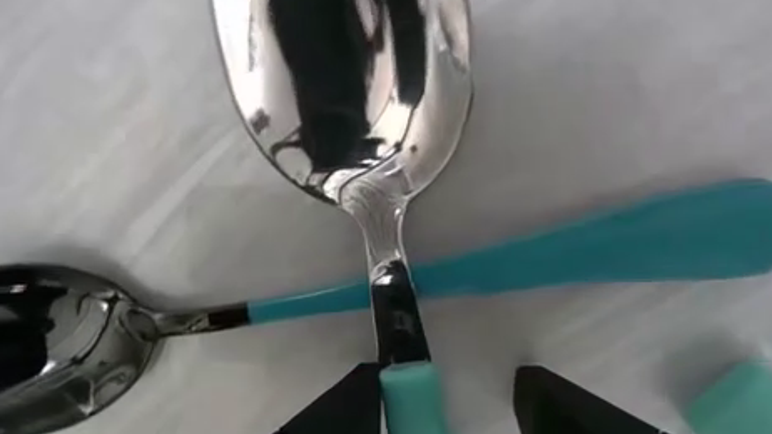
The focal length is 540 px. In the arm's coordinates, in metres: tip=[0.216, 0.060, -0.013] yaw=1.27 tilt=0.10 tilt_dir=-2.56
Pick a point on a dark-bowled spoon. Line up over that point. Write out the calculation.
Dark-bowled spoon: pixel (14, 349)
Spot straight below the gripper: (453, 388)
Error right in the picture ~ -0.085 m
Error up in the picture ~ 0.009 m
Picture right, in the arm's axes = (cos(yaw), sin(yaw)) = (cos(1.27), sin(1.27)) = (0.296, 0.955)
Picture up, in the arm's axes = (-sin(yaw), cos(yaw)) = (-0.955, 0.296)
Move = error right * picture right + error up * picture up = -0.085 * (0.296, 0.955) + 0.009 * (-0.955, 0.296) = (-0.034, -0.079) m
New position = tip + move = (0.216, 0.060) + (-0.034, -0.079) = (0.182, -0.019) m
Length of the move = sqrt((-0.034)**2 + (-0.079)**2) = 0.086 m
Already lined up (within 0.02 m)? 0.086 >= 0.02, so no
